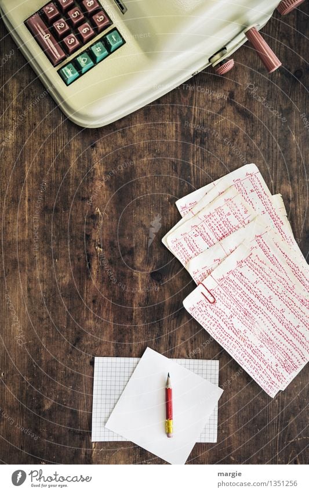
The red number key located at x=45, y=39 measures 1.6 centimetres across.
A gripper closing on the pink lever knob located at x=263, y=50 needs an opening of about 1.4 centimetres.
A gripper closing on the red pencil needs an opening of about 0.7 centimetres.
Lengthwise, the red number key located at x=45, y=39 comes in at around 5.5 centimetres.
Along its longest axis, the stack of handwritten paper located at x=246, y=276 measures 25.5 centimetres.
